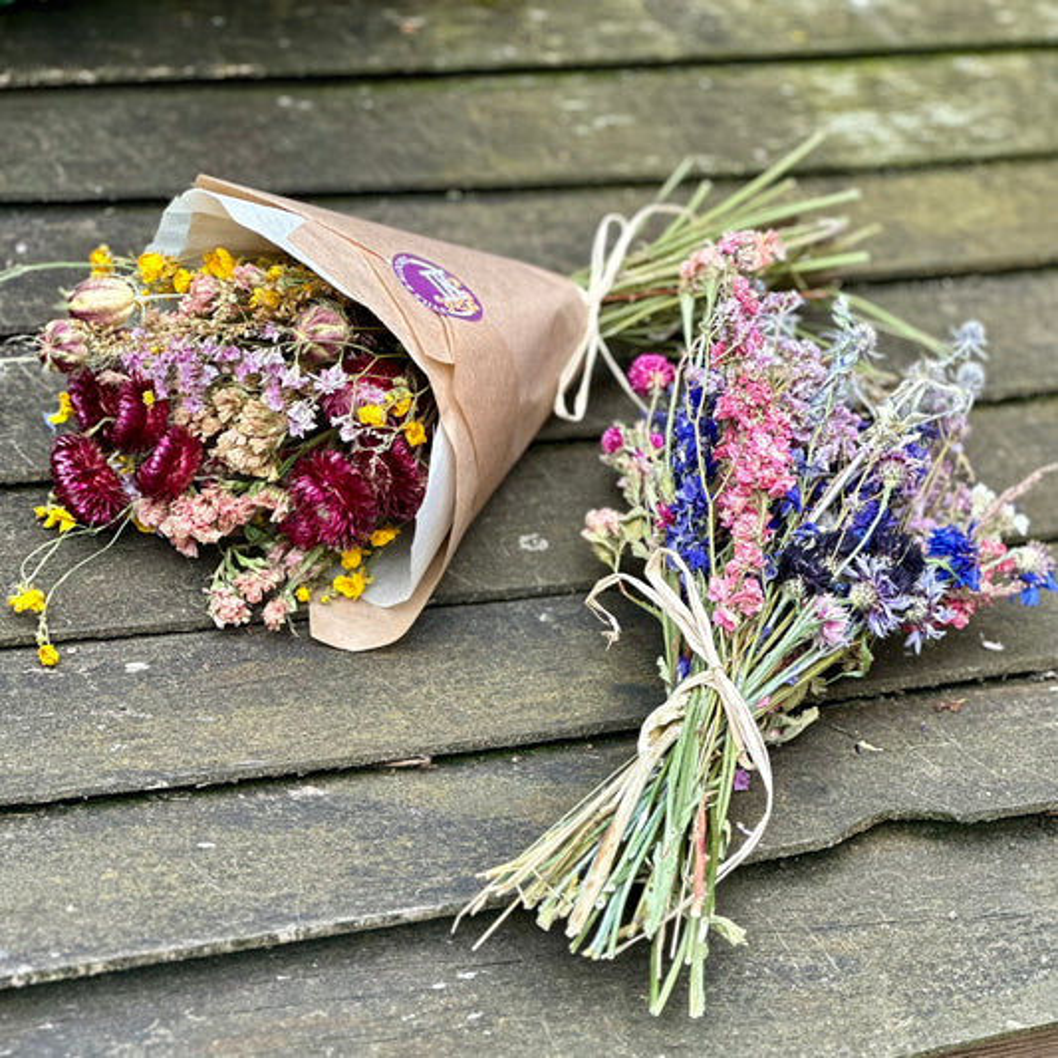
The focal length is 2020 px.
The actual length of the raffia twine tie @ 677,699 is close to 5.6 inches.
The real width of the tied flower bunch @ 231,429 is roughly 6.9 inches.
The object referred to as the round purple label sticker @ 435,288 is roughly 1.8 inches long.
